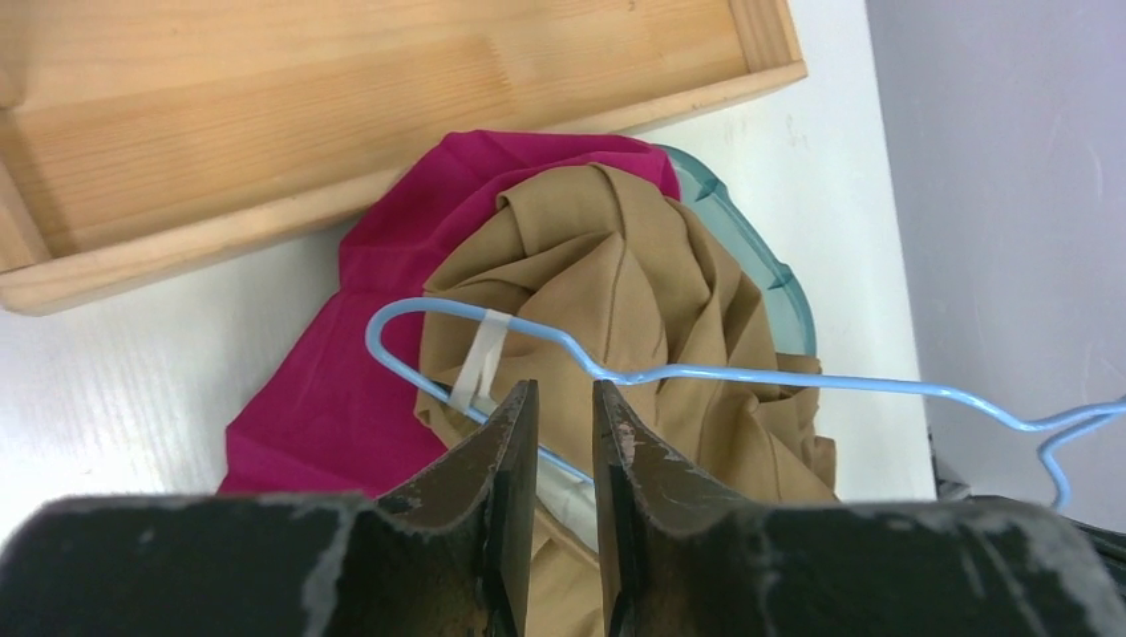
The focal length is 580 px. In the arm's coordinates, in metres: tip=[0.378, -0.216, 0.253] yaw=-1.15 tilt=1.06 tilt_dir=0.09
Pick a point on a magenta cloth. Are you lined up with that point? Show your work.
Magenta cloth: pixel (325, 434)
Going straight down, the gripper lands at: (448, 384)
Offset right in the picture ≈ -0.038 m
Offset up in the picture ≈ -0.024 m
Picture right, in the arm's axes = (cos(yaw), sin(yaw)) = (cos(-1.15), sin(-1.15)) = (0.408, -0.913)
Picture up, in the arm's axes = (-sin(yaw), cos(yaw)) = (0.913, 0.408)
Move = offset right × picture right + offset up × picture up = -0.038 × (0.408, -0.913) + (-0.024) × (0.913, 0.408) = (-0.037, 0.025) m
New position = tip + move = (0.378, -0.216) + (-0.037, 0.025) = (0.341, -0.191) m
Length of the move = √((-0.037)² + 0.025²) = 0.045 m
Lined up (within 0.02 m)? 0.045 ≥ 0.02, so no
